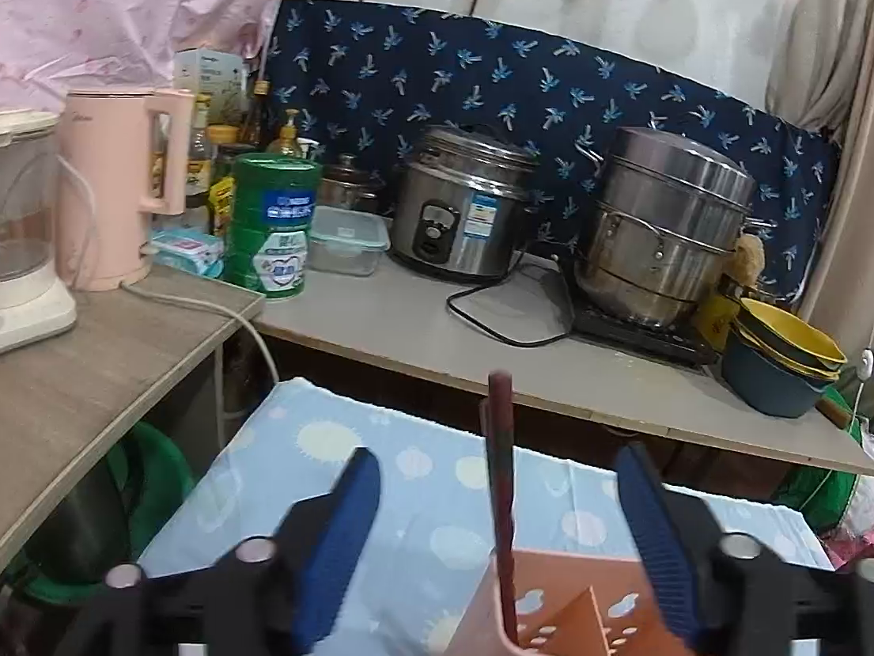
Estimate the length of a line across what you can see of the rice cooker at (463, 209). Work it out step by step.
Physical span ≈ 25.8 cm
Edge pixels: (444, 279), (483, 138)
Span in pixels = √((483 − 444)² + (279 − 138)²) = 146 px
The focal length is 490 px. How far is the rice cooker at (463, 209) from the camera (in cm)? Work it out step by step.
Distance from the camera = focal length × physical span / span in pixels = 490 × 25.8 / 146 = 86.6 cm
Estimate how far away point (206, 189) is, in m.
0.718
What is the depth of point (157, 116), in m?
0.434
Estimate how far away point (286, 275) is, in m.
0.624
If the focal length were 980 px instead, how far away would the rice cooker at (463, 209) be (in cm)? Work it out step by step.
Distance from the camera = focal length × physical span / span in pixels = 980 × 25.8 / 146 = 173.2 cm
